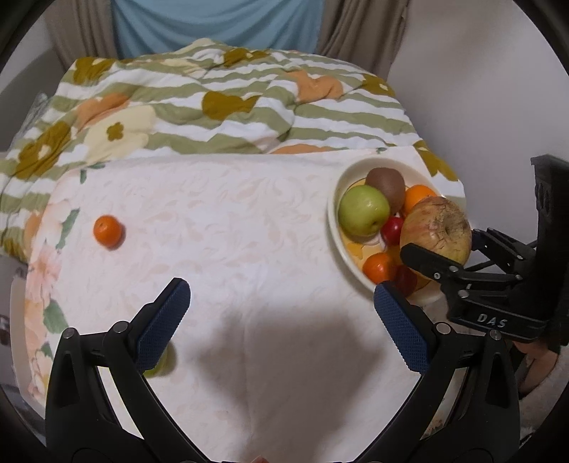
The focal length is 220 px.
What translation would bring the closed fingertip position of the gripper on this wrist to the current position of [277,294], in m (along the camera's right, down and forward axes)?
(-0.006, 0.040, 0.077)

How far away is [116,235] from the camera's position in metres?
0.20

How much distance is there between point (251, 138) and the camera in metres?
0.48

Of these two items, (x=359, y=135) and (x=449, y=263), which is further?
(x=359, y=135)

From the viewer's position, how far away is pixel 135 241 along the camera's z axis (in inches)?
8.32

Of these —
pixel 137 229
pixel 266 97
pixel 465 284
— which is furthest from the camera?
pixel 266 97

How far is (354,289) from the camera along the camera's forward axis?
0.22 meters

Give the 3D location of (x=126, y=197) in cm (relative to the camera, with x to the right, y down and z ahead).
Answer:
(-20.8, -2.8, 23.6)

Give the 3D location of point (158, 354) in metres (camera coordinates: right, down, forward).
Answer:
(-0.051, 0.056, 0.066)

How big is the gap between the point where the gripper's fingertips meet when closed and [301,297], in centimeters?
9.1

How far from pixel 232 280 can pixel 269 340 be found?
0.229 feet

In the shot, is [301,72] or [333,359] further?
[301,72]

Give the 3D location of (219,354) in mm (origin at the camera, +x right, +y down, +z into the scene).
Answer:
(-61, 128, 172)

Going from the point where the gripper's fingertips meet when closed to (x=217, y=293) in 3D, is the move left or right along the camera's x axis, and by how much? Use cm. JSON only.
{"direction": "left", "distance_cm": 6.4}

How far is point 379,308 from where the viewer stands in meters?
0.10

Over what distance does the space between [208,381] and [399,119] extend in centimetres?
89.8

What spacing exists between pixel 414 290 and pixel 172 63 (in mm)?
1061

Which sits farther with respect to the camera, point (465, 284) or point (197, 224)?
point (197, 224)

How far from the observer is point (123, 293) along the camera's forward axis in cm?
18.2

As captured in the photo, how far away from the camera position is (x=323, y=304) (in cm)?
20.7

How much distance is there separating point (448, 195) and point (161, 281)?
61.1cm

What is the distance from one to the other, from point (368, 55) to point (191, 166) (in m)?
1.35

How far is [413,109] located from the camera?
2.825 feet

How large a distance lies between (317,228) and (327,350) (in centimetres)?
13.5

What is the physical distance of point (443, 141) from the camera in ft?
2.31

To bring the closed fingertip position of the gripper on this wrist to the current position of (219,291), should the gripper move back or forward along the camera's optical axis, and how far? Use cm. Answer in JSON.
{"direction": "forward", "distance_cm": 7.1}

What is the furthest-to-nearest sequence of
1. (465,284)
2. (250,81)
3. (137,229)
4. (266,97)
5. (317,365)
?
(250,81)
(266,97)
(137,229)
(317,365)
(465,284)
